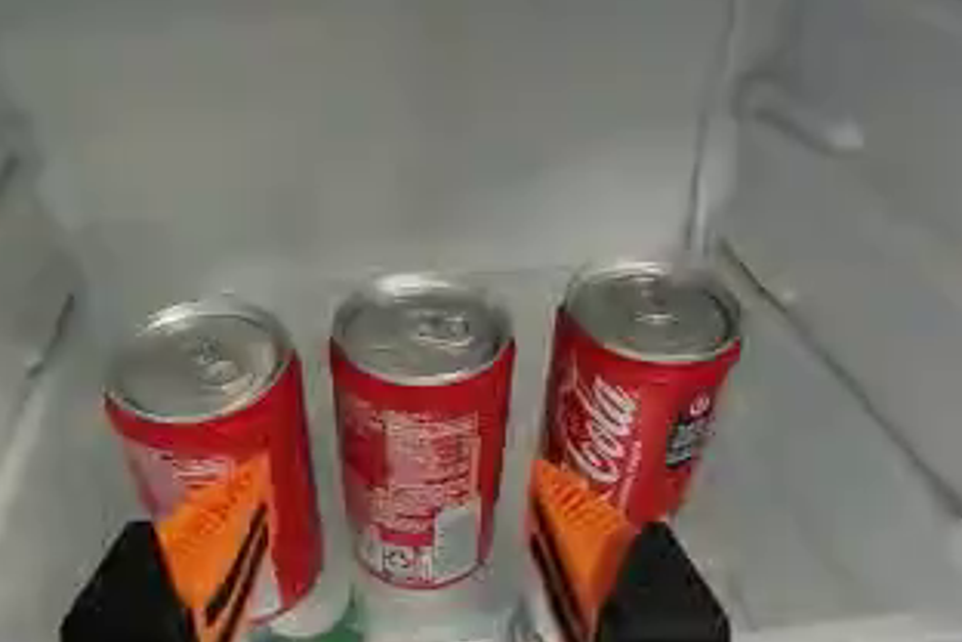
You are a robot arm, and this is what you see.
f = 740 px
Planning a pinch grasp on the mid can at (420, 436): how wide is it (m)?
0.053m

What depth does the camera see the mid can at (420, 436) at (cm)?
22.1cm

